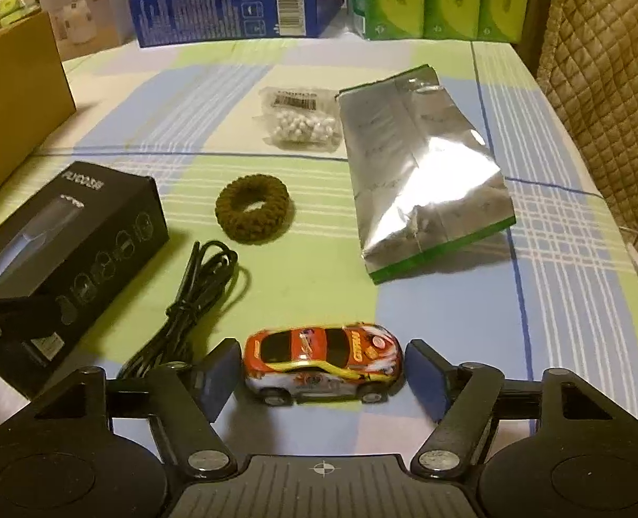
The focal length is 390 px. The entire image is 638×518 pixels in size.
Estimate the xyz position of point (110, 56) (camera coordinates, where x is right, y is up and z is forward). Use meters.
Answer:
(-0.326, 0.314, 0.491)

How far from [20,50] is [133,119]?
150 millimetres

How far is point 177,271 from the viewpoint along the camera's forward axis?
0.21 m

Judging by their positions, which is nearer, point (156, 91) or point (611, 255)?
point (611, 255)

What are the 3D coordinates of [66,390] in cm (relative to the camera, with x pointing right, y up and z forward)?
(-5.8, -3.0, 7.3)

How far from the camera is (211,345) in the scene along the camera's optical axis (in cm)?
17.7

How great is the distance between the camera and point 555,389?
2.89 inches

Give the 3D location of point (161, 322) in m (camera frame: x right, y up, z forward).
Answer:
(-0.079, -0.032, 0.186)

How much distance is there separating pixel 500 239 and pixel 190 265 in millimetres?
174

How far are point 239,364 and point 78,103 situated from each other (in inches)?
16.64

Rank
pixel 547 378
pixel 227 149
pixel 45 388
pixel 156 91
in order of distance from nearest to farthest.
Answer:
pixel 547 378, pixel 45 388, pixel 227 149, pixel 156 91

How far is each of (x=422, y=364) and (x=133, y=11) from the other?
0.60 metres

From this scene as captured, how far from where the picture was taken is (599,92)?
489mm

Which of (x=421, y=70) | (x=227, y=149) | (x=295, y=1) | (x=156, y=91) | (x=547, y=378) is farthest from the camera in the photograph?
(x=295, y=1)

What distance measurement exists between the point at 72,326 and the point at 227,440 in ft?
0.32

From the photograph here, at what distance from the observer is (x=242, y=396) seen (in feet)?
0.52

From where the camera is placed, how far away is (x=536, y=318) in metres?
0.18

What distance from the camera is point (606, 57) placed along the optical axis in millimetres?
440

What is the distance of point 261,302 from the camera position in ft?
0.63

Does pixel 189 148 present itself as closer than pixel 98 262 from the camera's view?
No

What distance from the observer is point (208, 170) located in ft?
0.89

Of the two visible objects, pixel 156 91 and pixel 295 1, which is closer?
pixel 156 91

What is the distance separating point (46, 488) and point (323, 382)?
0.331 feet
